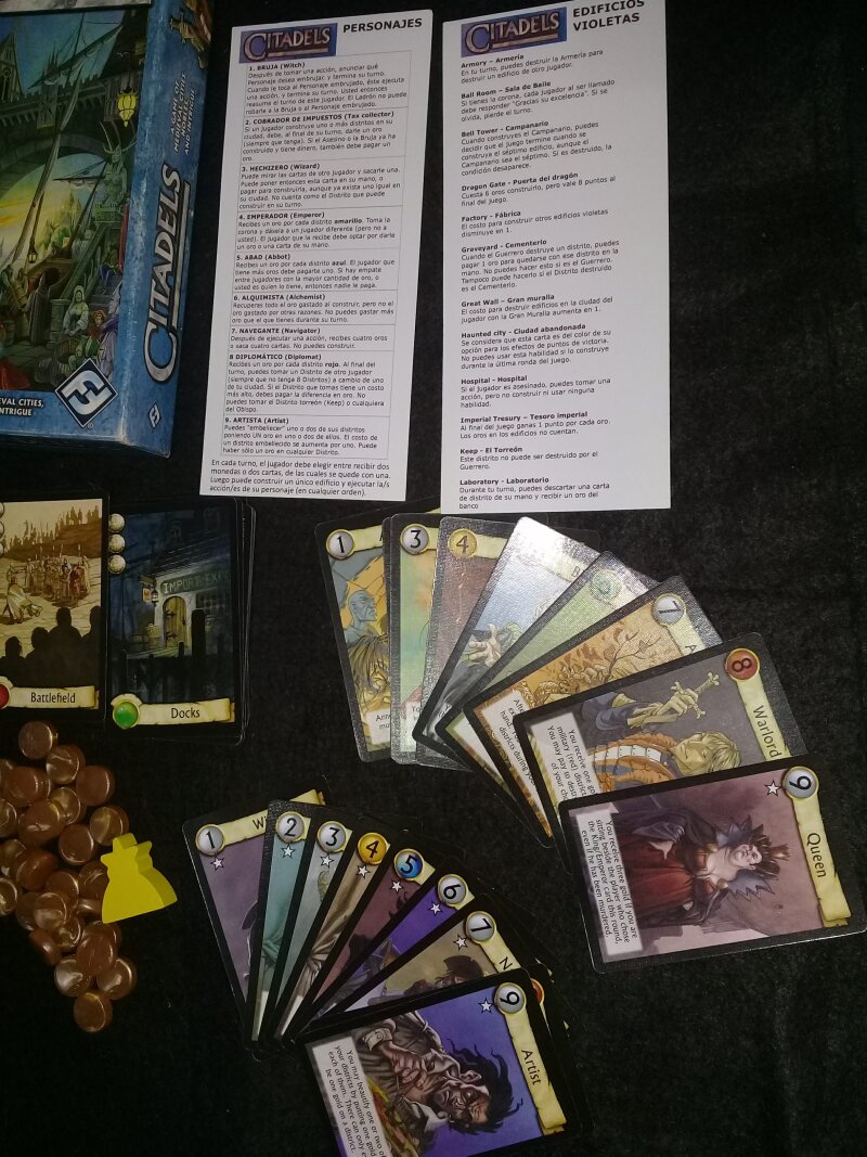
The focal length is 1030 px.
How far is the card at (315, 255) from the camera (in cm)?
38.9
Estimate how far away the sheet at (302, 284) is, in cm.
38.9
